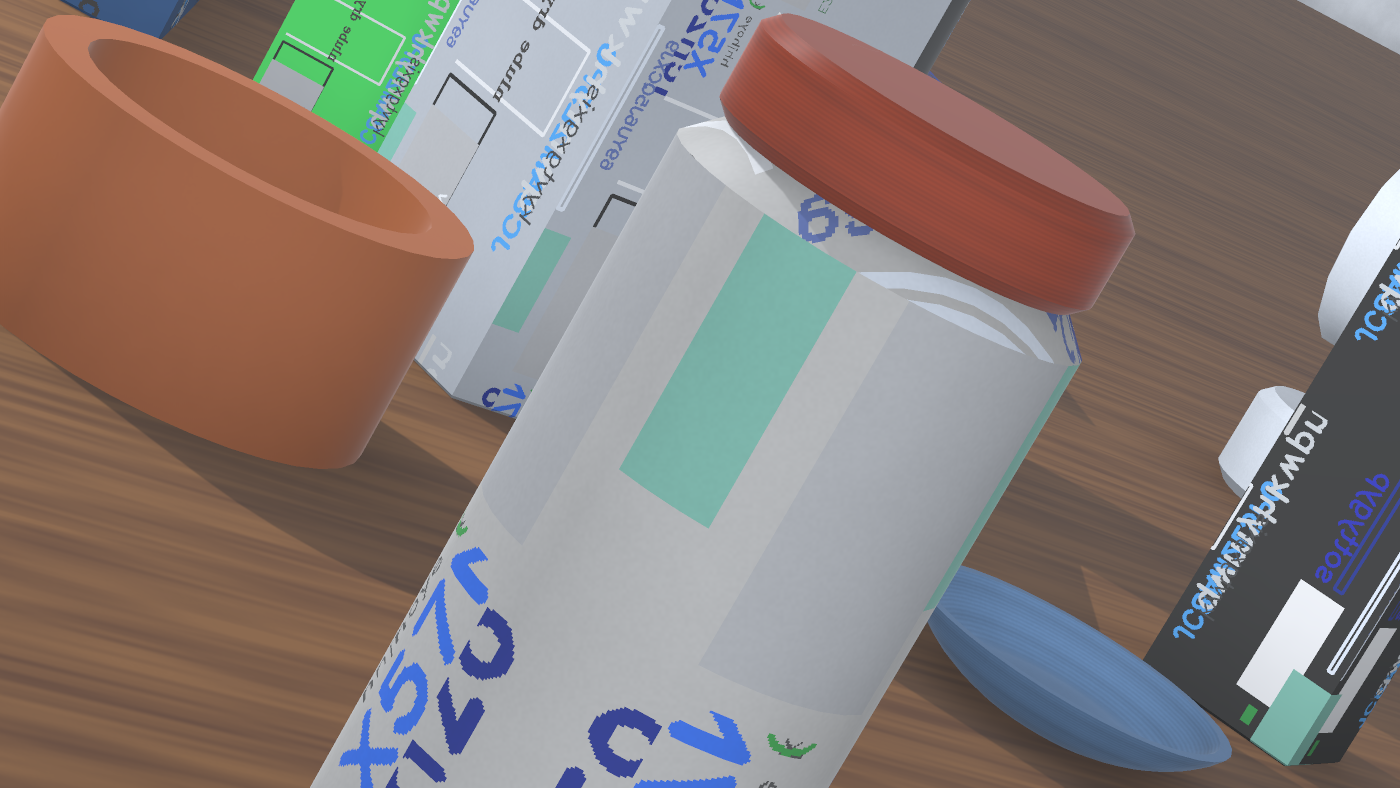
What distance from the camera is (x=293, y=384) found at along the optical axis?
0.70 m

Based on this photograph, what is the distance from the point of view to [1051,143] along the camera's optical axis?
1.99 metres

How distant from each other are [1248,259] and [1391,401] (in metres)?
1.07

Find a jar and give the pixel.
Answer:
[751,443]

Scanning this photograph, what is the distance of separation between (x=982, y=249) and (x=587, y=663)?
0.239 ft

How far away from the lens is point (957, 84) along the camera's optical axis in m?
2.01

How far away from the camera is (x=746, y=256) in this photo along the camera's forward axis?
1.523 ft

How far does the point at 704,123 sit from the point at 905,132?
0.04 metres

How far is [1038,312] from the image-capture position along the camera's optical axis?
474mm

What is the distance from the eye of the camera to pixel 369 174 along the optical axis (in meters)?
0.76

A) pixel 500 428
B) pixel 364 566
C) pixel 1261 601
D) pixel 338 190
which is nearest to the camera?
pixel 364 566

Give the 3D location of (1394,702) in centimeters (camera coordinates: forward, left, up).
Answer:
(107.1, -20.1, -8.9)

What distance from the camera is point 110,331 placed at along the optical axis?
2.273ft

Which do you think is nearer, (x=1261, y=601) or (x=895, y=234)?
(x=895, y=234)

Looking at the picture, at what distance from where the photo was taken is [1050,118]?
2.11 metres

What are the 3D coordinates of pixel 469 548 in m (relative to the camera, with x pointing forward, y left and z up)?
(0.488, 0.030, -0.020)

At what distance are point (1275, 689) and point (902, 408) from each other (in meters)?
0.48

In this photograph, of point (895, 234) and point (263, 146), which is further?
point (263, 146)
